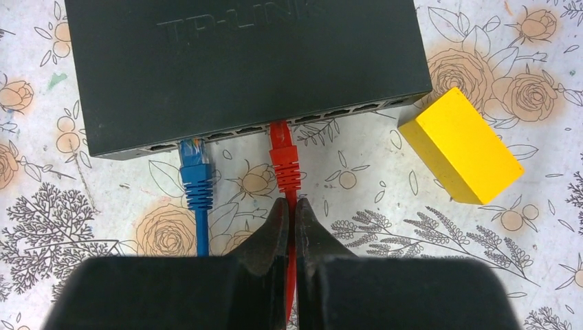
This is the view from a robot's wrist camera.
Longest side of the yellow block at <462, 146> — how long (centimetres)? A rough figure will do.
5
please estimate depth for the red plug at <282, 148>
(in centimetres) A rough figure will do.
14
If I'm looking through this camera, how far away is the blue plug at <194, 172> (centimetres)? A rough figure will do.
14
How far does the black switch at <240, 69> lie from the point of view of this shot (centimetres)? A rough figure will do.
13
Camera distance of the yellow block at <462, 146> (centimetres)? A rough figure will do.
13
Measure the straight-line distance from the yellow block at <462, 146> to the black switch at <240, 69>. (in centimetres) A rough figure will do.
10
